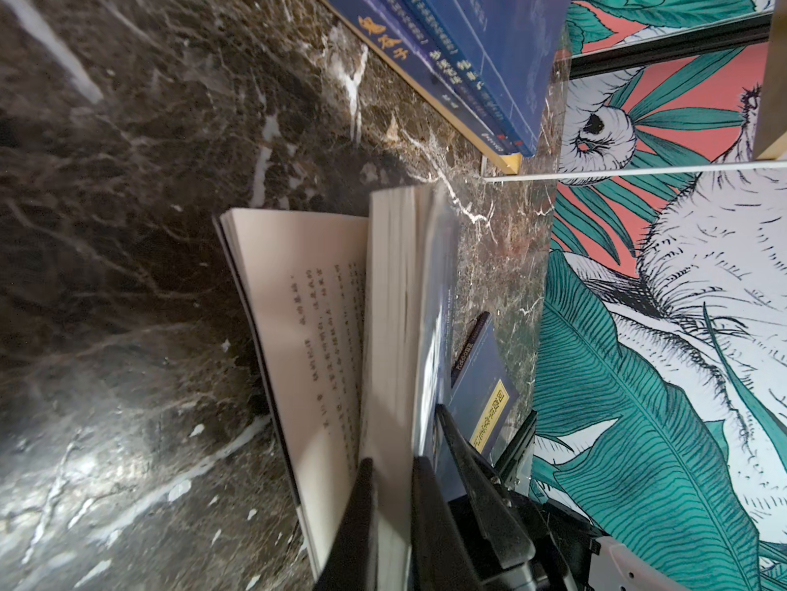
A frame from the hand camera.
- Suppose a depth sensor read the yellow label at pixel 500,397 as exactly as far away as the top navy book at pixel 507,33, and the reading for the top navy book at pixel 507,33 was accurate. Was the reading for the yellow label at pixel 500,397 too low or too high?
- Too low
- With +z pointing forward from the camera, does the top navy book at pixel 507,33 have the lesser z coordinate compared with the yellow label at pixel 500,397?
- Yes
- If the photo is cropped starting at the lower edge, would the top navy book at pixel 507,33 be removed before the yellow label at pixel 500,397?
- No
